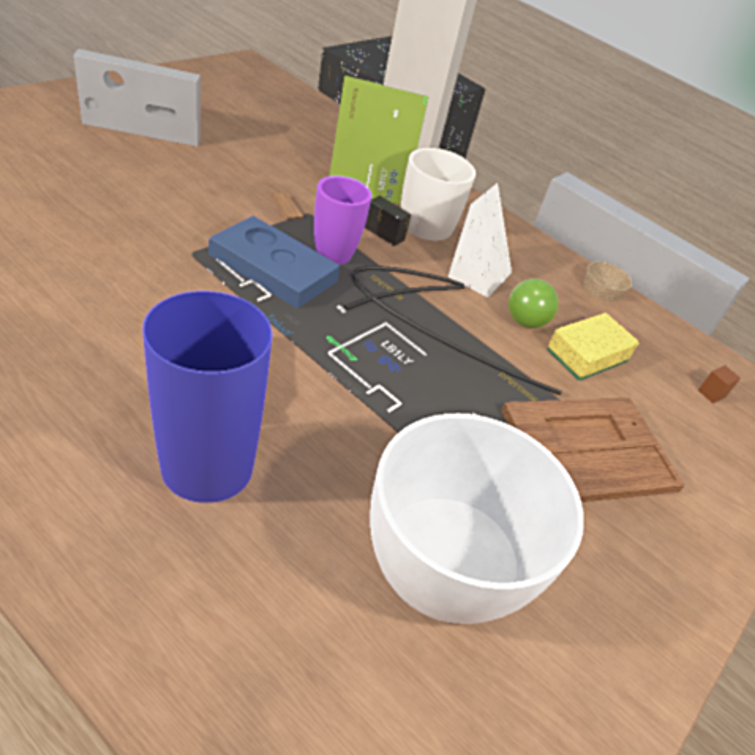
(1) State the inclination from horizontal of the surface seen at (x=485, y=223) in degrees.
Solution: 61°
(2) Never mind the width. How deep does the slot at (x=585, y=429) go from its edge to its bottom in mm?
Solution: 7 millimetres
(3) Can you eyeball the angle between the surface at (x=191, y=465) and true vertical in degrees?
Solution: 3°
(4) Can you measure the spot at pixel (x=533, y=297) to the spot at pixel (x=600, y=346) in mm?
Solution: 109 millimetres
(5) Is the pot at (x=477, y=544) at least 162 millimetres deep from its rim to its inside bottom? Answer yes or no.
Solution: no
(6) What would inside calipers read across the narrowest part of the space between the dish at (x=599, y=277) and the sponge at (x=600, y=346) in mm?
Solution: 85 millimetres
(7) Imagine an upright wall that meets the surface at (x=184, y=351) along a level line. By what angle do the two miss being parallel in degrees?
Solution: 1°
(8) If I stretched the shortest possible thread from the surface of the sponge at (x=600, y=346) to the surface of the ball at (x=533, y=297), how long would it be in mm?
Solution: 22 millimetres
